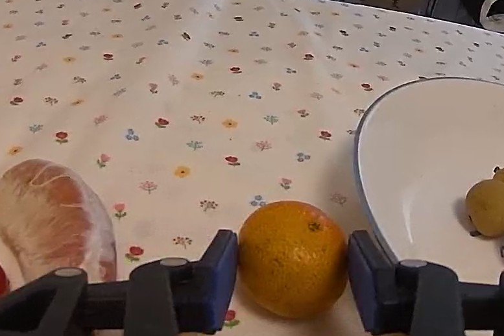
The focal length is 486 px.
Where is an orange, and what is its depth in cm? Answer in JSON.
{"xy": [293, 257], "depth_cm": 13.5}
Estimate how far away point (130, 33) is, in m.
0.322
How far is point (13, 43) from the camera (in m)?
0.286
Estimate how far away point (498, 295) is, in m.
0.092
